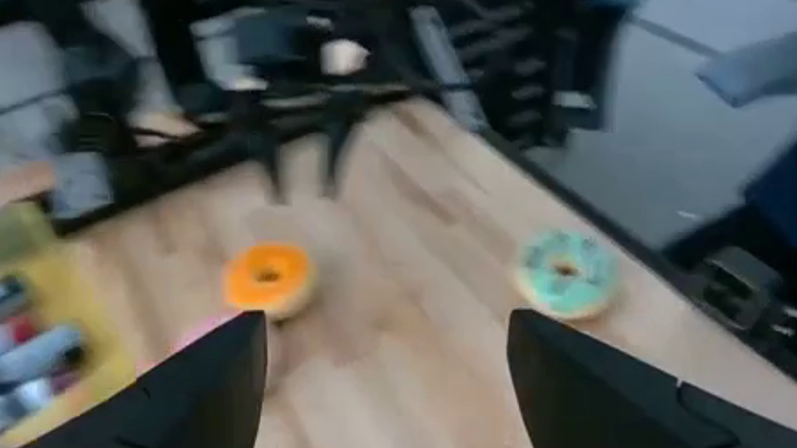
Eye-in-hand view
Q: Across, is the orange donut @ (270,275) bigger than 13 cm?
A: no
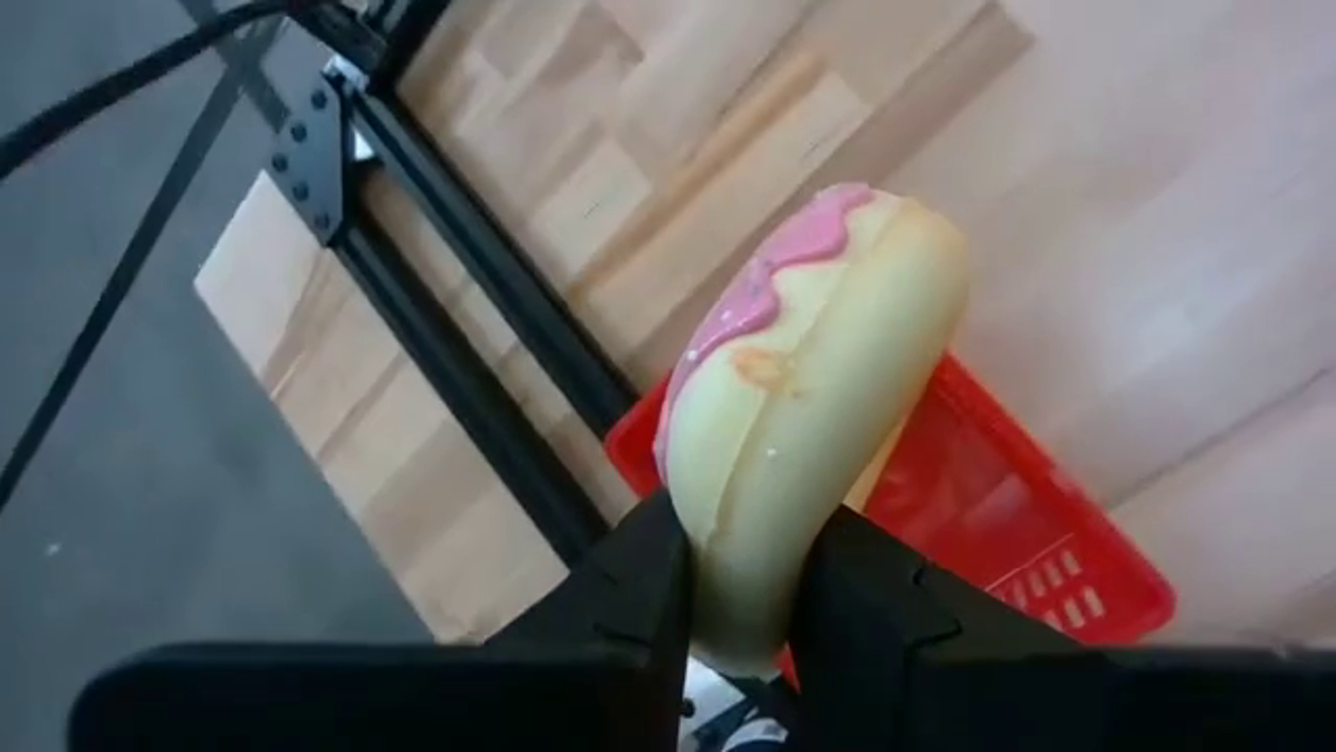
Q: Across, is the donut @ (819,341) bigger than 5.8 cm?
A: no
